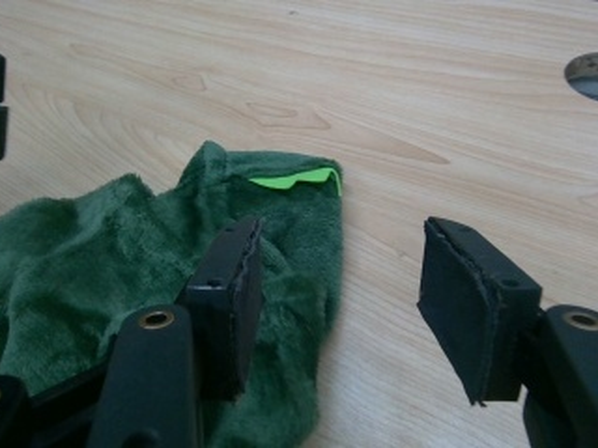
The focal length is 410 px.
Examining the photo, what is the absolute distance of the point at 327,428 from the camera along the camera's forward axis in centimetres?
14.9

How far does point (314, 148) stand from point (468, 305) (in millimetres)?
168

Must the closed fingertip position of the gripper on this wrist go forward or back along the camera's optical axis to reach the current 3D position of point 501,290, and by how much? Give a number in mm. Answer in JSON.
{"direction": "back", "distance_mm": 44}

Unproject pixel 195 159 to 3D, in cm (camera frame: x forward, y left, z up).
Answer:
(21.9, 5.5, 3.5)

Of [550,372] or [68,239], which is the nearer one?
[550,372]

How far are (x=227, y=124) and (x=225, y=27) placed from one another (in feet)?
0.390

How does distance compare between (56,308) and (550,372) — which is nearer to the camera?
(550,372)

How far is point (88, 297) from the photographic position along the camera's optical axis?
0.171 metres

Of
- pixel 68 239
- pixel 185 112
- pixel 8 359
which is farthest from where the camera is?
pixel 185 112

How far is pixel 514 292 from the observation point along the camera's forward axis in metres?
0.068

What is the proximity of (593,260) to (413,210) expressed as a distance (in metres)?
0.079

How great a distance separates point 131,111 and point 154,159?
0.185 feet

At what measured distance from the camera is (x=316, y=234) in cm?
17.8

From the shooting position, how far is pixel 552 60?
0.813 ft

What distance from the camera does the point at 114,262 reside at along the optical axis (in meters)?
0.184

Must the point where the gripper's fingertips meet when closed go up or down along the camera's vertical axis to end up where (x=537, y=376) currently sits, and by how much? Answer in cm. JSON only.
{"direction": "down", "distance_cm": 1.9}

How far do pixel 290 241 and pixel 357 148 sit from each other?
0.265 feet

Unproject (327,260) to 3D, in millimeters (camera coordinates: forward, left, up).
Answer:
(173, -12, -16)

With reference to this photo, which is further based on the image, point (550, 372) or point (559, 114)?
point (559, 114)

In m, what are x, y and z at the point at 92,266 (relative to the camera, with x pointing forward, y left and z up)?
(0.179, 0.091, -0.018)

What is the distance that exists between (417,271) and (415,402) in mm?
55

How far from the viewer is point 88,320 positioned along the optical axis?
0.543 ft

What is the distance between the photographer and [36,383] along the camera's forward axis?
147 millimetres

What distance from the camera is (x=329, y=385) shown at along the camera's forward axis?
15.8cm

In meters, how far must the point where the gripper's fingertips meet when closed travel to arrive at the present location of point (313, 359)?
0.044

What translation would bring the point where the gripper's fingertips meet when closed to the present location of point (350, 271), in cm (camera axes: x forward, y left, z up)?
(7.3, -1.2, -1.5)

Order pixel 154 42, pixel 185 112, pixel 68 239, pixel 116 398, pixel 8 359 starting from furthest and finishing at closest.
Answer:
pixel 154 42 > pixel 185 112 > pixel 68 239 > pixel 8 359 > pixel 116 398
